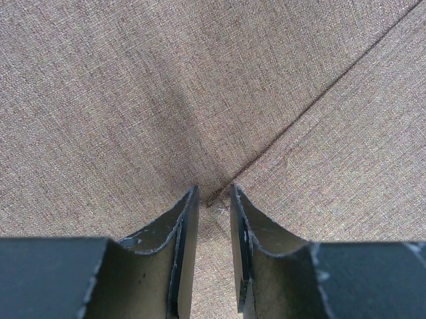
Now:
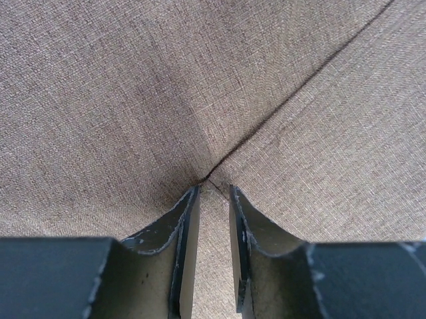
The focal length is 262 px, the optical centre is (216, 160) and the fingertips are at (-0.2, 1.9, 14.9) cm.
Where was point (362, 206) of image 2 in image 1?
[375, 230]
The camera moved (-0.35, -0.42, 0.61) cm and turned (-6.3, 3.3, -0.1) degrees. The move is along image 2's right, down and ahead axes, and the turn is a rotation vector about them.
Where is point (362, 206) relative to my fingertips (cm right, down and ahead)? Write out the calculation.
In image 1: (375, 230)
Lens distortion: small
Corrected for the turn = (375, 230) rotated by (6.3, -3.3, 0.1) degrees = (352, 198)
Shift in x = 352 - 362 = -10 px
Pixels from centre = 352 - 216 = 136 px
Depth = (focal length * move right - pixels from centre * move ahead) / shift = (262 * (-0.35) - 136 * 0.61) / (-10) = (-91.7 - 82.96) / (-10) = -174.66 / (-10) = 17.5 cm
Right of the camera: about 9.9 cm
Down from the camera: about 3.1 cm
From the fingertips = (right, down, depth) - fingertips = (9.9, 3.1, 17.5) - (-0.2, 1.9, 14.9) = (10.1, 1.2, 2.6) cm
If I closed now, would that point be between the fingertips? no
